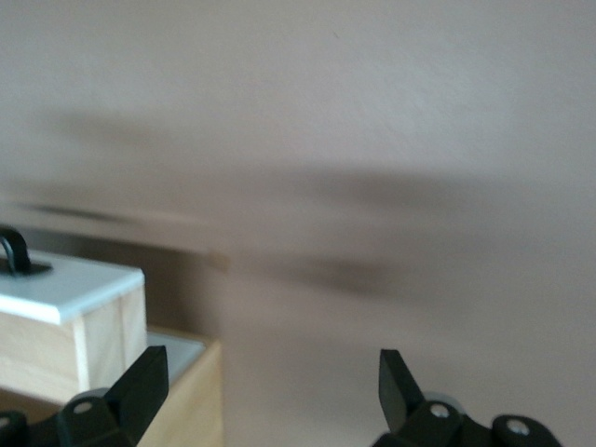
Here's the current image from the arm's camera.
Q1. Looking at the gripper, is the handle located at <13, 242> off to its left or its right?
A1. Left

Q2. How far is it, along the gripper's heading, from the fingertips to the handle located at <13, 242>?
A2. 0.133 metres

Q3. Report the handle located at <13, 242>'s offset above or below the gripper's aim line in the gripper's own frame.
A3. 0.030 metres up

